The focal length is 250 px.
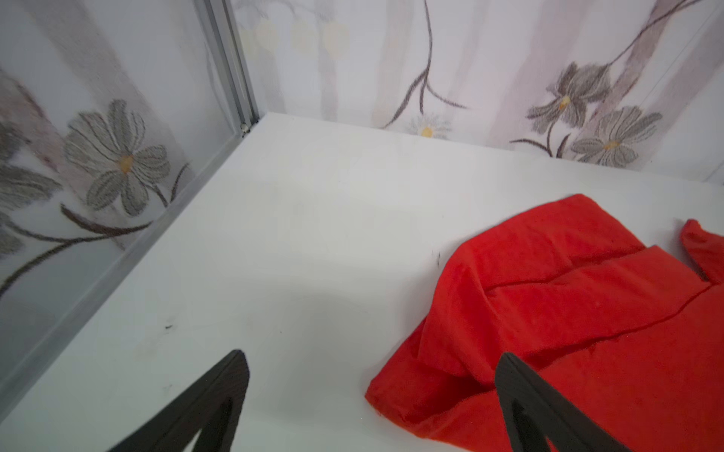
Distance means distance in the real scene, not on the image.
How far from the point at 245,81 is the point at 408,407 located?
17.81 inches

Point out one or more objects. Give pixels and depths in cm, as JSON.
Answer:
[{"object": "red cloth", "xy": [567, 313], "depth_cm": 22.9}]

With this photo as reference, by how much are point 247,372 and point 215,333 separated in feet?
0.426

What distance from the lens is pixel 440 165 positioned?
36.6 cm

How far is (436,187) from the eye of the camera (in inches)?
13.07

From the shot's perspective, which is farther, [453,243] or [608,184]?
[608,184]

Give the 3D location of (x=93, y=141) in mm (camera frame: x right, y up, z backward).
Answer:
(-252, 72, -233)

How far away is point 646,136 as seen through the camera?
38.6 cm

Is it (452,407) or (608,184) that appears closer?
(452,407)

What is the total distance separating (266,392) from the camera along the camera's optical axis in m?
0.178

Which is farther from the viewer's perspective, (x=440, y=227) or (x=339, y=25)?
(x=339, y=25)

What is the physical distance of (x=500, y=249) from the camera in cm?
27.4

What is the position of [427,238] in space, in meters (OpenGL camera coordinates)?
(0.068, -0.015, -0.276)

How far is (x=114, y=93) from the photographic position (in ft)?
0.801

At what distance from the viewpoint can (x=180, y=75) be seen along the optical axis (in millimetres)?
309

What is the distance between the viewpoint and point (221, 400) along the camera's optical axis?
3.15 inches

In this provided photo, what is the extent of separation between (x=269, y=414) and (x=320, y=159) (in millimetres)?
276

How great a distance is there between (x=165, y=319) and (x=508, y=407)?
9.53 inches
